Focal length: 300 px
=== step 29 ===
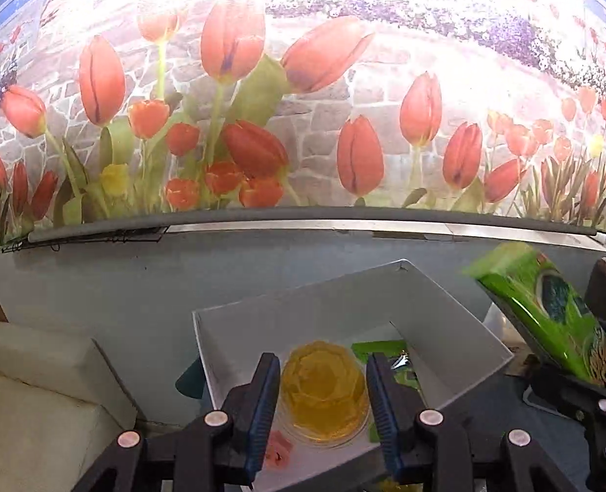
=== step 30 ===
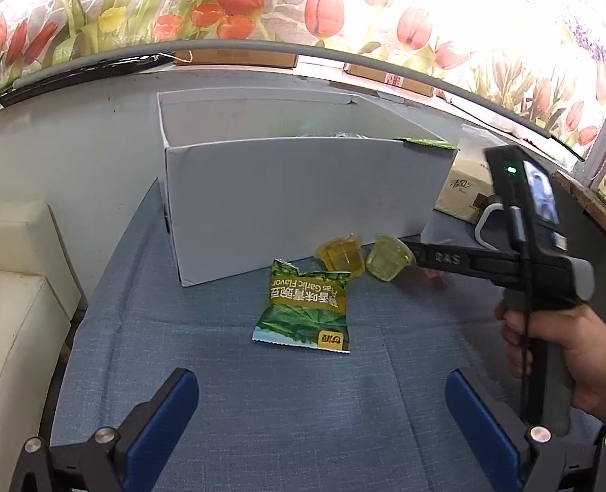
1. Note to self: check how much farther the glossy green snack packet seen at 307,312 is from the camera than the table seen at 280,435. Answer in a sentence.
Behind the table seen at 280,435, at a greater camera distance, sits the glossy green snack packet seen at 307,312, by 6.1 centimetres.
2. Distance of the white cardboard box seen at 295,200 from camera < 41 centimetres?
yes
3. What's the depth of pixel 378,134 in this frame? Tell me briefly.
Pixel 378,134 lies at roughly 39.2 centimetres from the camera.
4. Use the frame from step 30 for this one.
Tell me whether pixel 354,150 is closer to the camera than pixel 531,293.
no
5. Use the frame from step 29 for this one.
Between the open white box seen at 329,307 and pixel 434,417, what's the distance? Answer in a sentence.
The 3D distance between the open white box seen at 329,307 and pixel 434,417 comes to 31.0 centimetres.
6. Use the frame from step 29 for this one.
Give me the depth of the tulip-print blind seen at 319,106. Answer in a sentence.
Measured from the camera, the tulip-print blind seen at 319,106 is 33.4 centimetres away.
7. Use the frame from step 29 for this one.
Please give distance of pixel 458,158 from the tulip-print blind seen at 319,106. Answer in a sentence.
In the real scene, pixel 458,158 and the tulip-print blind seen at 319,106 are separated by 19.7 centimetres, point to point.
